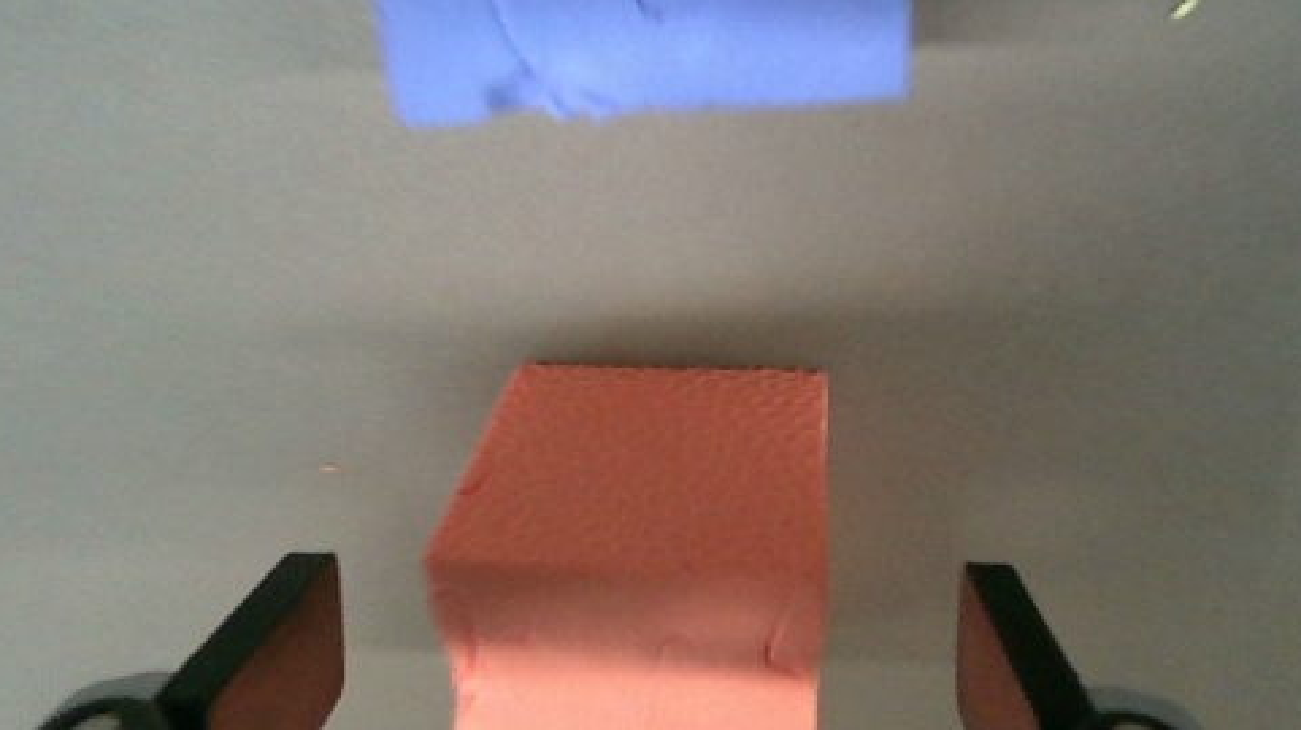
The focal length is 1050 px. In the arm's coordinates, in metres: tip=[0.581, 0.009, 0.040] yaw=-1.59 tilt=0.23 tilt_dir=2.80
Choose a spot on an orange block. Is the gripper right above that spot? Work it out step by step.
Orange block: at (628, 563)
Where the gripper would land: (651, 621)
Gap right in the picture ≈ 0.000 m
Gap up in the picture ≈ 0.021 m
Picture right, in the arm's axes = (cos(yaw), sin(yaw)) = (cos(-1.59), sin(-1.59)) = (-0.019, -1.000)
Picture up, in the arm's axes = (-sin(yaw), cos(yaw)) = (1.000, -0.019)
Move = gap right * picture right + gap up * picture up = 0.000 * (-0.019, -1.000) + 0.021 * (1.000, -0.019) = (0.021, 0.000) m
Goal = tip + move = (0.581, 0.009) + (0.021, 0.000) = (0.602, 0.009) m
Distance to move = sqrt(0.021^2 + 0.000^2) = 0.021 m
Lined up (within 0.02 m)? 0.021 >= 0.02, so no
